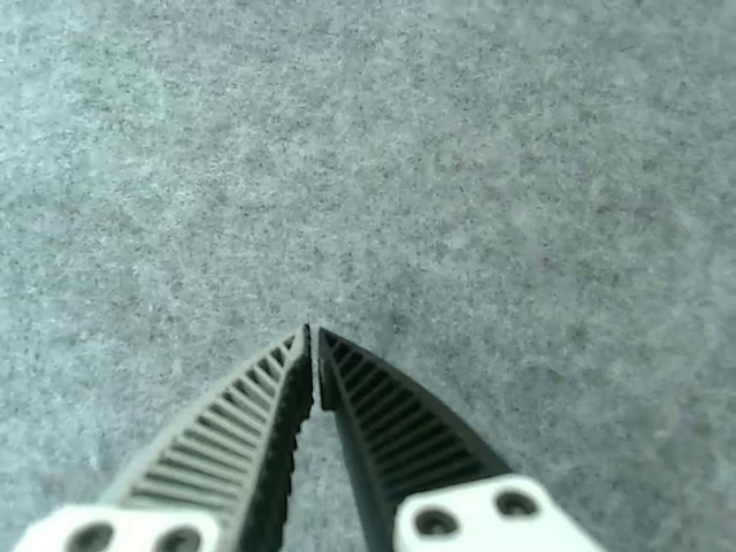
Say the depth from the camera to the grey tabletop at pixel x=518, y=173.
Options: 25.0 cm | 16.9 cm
16.9 cm
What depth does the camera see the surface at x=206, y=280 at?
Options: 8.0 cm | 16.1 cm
16.1 cm
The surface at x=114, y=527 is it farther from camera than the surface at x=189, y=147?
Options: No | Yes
No
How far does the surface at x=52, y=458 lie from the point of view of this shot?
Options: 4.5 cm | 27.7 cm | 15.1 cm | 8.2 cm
15.1 cm
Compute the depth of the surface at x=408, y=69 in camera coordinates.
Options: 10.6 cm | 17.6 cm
17.6 cm
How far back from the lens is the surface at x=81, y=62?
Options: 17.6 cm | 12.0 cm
17.6 cm
